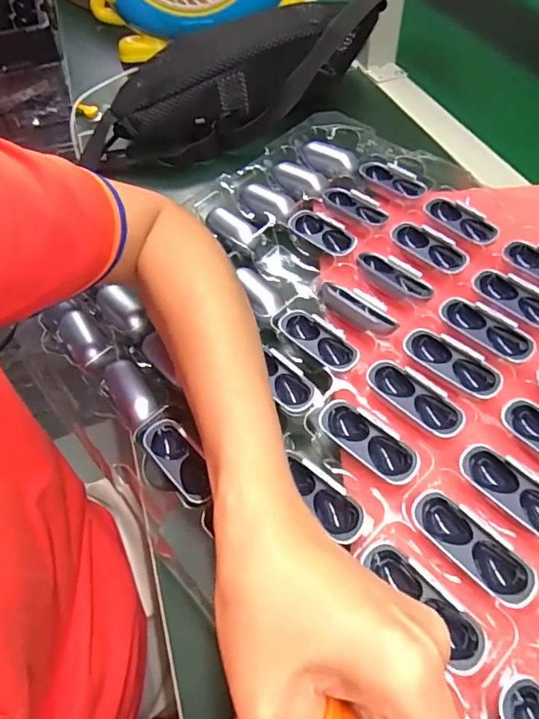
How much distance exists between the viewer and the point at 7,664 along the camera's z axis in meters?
0.213

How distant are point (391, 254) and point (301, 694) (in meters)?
0.280

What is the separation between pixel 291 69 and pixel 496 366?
14.04 inches

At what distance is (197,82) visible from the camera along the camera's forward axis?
47.8 centimetres

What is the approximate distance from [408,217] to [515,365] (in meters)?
0.143

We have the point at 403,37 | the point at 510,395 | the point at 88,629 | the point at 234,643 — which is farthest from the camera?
the point at 403,37

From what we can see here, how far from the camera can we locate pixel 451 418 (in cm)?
29.0

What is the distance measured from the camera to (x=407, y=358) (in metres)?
0.309

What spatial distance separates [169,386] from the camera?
13.24 inches

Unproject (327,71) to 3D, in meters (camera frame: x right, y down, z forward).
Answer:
(0.063, -0.312, 0.518)

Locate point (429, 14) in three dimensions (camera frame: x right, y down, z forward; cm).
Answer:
(23.0, -49.7, 68.8)

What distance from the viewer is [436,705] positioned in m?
0.146

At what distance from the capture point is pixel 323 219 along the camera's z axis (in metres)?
0.383

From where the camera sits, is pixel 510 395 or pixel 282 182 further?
pixel 282 182

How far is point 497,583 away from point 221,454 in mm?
145

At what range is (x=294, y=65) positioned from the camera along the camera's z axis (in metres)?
0.469

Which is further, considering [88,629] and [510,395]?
[88,629]

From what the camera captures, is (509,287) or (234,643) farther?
(509,287)

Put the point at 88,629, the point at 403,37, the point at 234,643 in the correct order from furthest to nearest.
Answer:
1. the point at 403,37
2. the point at 88,629
3. the point at 234,643

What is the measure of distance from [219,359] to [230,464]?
0.184 ft

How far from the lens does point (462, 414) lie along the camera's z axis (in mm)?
285

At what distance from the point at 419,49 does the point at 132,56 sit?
438 mm

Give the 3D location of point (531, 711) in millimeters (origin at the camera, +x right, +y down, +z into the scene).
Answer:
(107, 143, 217)
